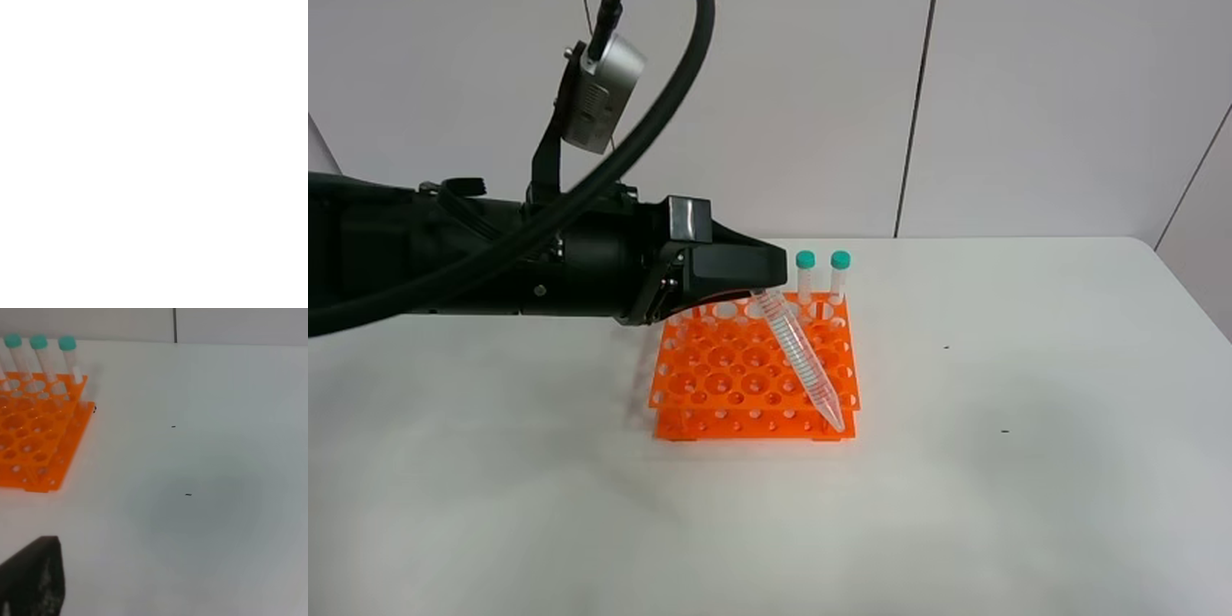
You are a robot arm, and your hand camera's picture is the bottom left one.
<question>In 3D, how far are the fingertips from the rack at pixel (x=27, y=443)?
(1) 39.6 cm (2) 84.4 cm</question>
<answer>1</answer>
